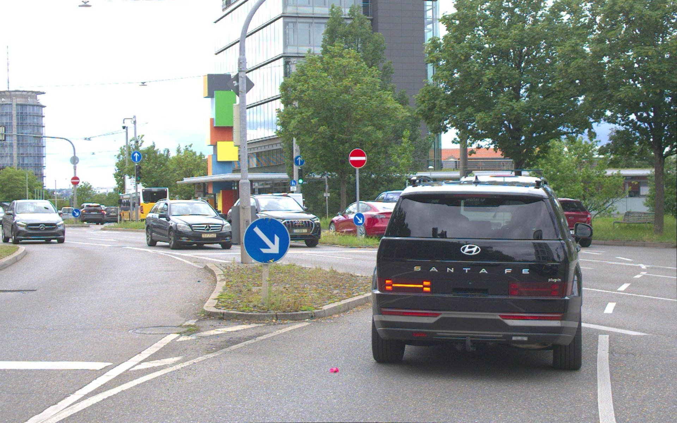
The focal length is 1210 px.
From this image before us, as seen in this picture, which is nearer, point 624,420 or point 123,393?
point 624,420

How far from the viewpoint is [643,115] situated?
37628 mm

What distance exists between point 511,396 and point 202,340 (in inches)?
182

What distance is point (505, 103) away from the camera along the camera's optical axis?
151ft

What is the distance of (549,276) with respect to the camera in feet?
31.9

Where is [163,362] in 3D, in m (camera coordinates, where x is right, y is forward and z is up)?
(-1.70, 11.87, -1.51)

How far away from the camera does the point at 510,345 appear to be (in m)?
9.68

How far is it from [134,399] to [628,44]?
30037mm

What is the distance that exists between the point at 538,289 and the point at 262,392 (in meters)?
2.44

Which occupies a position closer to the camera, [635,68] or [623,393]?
[623,393]

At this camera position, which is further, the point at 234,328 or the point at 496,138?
the point at 496,138

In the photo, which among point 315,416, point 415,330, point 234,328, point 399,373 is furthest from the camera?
point 234,328

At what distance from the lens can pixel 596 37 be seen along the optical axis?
39221 millimetres

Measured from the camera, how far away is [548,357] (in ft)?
31.9

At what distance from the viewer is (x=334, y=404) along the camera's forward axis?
31.2 ft

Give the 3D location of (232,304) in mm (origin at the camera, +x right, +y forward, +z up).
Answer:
(-1415, 16559, -1321)

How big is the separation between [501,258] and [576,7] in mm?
35899

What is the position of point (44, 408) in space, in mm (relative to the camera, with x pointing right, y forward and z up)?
(-2193, 9099, -1503)

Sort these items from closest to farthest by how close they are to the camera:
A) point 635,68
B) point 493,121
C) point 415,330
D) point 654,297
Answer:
1. point 415,330
2. point 654,297
3. point 635,68
4. point 493,121

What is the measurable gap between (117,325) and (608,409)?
7.52 m

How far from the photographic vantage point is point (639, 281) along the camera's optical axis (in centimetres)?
2329

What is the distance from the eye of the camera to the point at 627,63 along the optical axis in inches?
1496

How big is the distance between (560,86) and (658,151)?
618 cm
